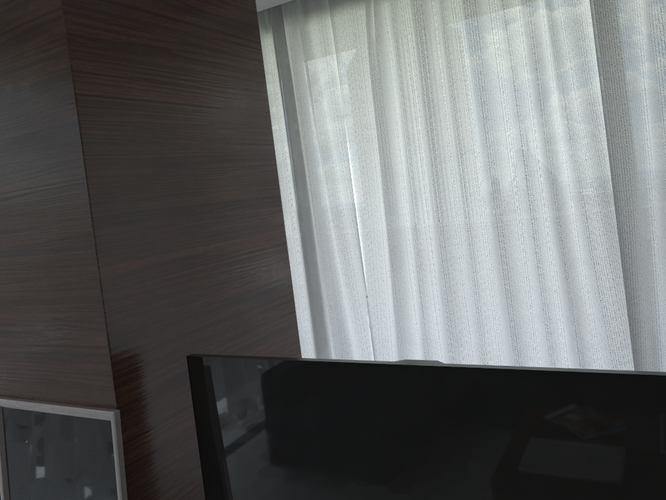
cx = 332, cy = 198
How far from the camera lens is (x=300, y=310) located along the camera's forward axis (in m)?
2.92

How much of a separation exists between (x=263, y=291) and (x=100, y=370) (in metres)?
0.63

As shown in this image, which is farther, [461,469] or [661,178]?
[661,178]

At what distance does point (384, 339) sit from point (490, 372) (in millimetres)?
1667

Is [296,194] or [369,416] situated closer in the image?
[369,416]

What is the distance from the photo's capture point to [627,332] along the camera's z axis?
2.18m

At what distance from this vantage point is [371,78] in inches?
101

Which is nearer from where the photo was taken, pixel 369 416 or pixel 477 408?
pixel 477 408

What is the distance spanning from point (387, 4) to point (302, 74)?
20.4 inches

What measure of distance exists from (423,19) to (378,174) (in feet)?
2.35

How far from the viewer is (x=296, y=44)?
2.78m

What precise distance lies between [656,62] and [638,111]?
0.19 meters

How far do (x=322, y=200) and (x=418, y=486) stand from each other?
1757mm

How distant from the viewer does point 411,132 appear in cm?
256

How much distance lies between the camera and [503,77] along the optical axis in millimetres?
2376

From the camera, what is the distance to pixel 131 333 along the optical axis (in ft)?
4.67

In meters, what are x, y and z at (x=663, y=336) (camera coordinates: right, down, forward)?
(1.22, 0.51, 2.13)

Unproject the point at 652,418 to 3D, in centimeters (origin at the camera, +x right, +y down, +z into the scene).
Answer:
(53, 36, 95)

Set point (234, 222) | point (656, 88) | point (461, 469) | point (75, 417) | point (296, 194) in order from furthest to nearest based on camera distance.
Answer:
point (296, 194), point (656, 88), point (234, 222), point (75, 417), point (461, 469)

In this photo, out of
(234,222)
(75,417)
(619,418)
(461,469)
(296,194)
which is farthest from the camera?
(296,194)

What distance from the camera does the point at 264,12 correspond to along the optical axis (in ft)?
9.50

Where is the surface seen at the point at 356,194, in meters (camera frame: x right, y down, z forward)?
(0.11, -0.02, 2.70)

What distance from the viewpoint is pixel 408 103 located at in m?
2.56
